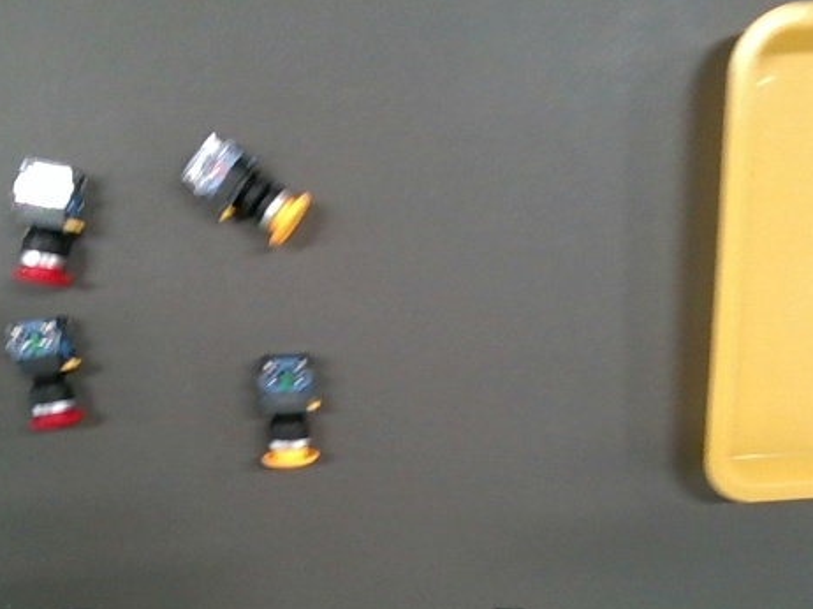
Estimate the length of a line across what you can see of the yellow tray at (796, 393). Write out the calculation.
Physical size ≈ 33.0 cm
Edges: (793, 4), (793, 497)
Size in the image = 497 − 4 = 493 px
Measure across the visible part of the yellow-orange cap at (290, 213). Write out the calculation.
Physical size ≈ 4.1 cm
Edges: (269, 242), (307, 192)
Size in the image = √((307 − 269)² + (242 − 192)²) = 63 px
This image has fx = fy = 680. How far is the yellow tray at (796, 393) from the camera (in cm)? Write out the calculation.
Distance = focal length × physical size ÷ size in the image = 680 × 33.0 ÷ 493 = 45.5 cm
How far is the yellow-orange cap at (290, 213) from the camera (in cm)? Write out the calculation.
Distance = focal length × physical size ÷ size in the image = 680 × 4.1 ÷ 63 = 44.3 cm
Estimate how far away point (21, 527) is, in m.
0.522
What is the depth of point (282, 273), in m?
0.485
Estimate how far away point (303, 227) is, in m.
0.478
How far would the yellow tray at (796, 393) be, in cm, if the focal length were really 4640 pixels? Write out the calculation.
Distance = focal length × physical size ÷ size in the image = 4640 × 33.0 ÷ 493 = 310.6 cm
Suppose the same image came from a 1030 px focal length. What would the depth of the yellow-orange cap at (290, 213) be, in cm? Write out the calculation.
Distance = focal length × physical size ÷ size in the image = 1030 × 4.1 ÷ 63 = 67.0 cm
